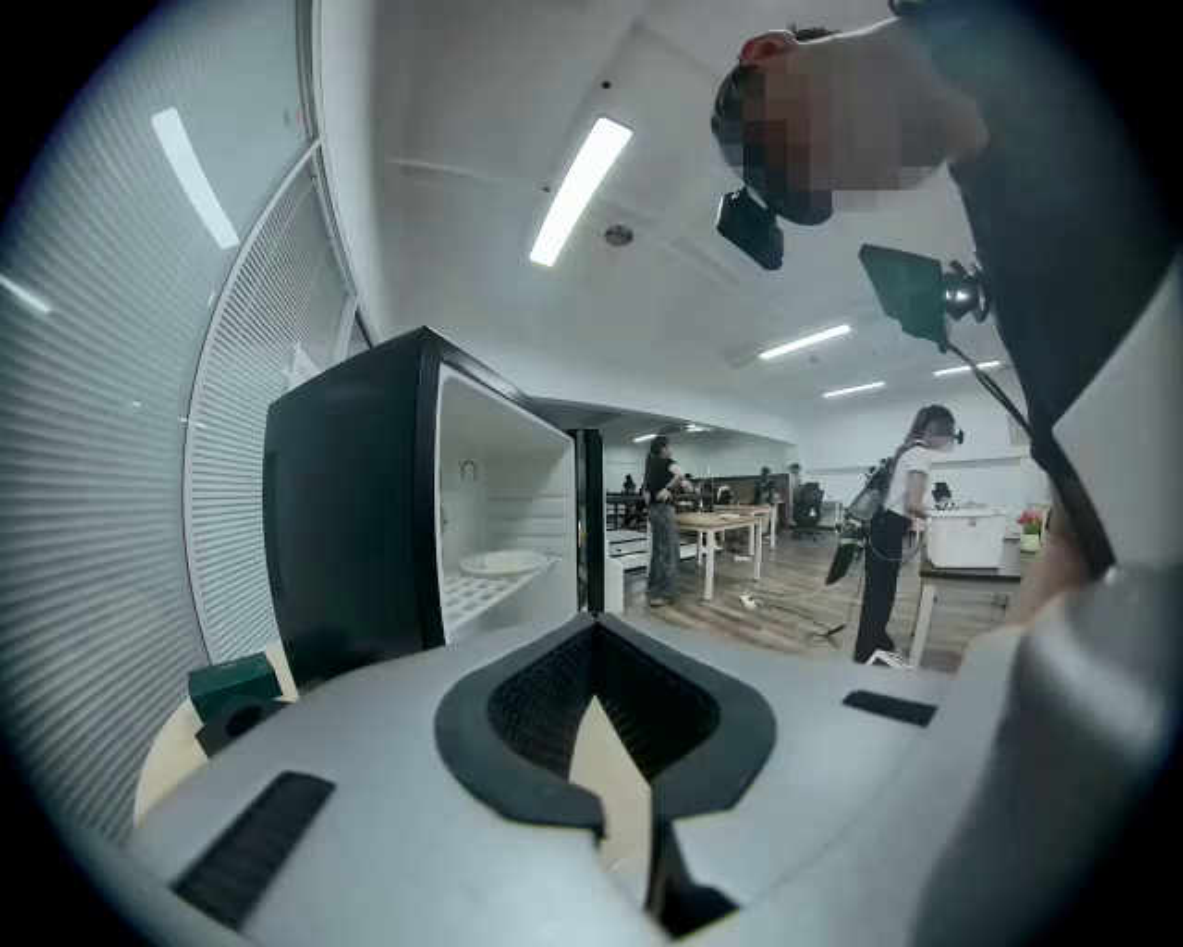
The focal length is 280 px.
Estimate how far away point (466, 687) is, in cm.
5.7
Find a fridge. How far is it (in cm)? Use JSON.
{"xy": [433, 515], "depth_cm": 19.2}
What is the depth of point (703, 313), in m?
3.25
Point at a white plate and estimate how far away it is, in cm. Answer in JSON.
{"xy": [514, 561], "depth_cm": 46.6}
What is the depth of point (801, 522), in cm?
521.1
